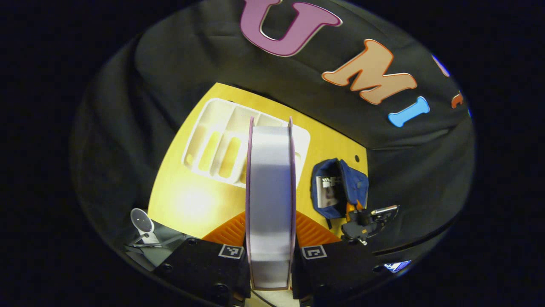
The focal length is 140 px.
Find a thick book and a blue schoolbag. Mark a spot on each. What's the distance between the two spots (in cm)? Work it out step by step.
Thick book: pixel (270, 200), depth: about 10.4 cm
Blue schoolbag: pixel (336, 187), depth: about 58.1 cm
Offset across the image: about 33.2 cm
Depth offset = 58.1 - 10.4 = 47.7 cm
Straight-line distance = sqrt(offset across the image^2 + depth offset^2) = sqrt(33.2^2 + 47.7^2) = 58.1 cm
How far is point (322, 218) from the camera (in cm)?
57.5
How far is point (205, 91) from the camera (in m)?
0.578
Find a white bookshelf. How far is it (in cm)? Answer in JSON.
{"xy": [221, 143], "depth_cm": 50.2}
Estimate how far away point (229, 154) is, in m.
0.512
